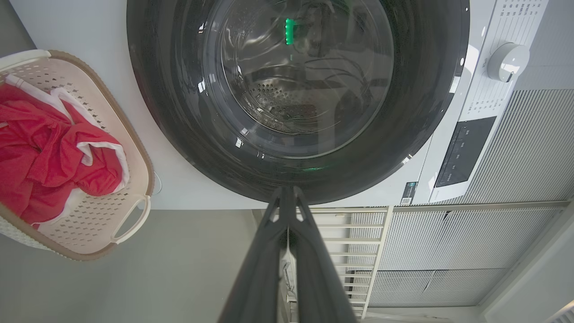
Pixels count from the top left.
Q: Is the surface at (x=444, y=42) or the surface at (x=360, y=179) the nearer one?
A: the surface at (x=444, y=42)
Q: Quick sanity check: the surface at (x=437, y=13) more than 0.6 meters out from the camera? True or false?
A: false
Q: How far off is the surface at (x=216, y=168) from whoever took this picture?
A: about 0.411 meters
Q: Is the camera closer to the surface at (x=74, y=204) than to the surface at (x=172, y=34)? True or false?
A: false
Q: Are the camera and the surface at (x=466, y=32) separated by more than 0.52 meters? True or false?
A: false
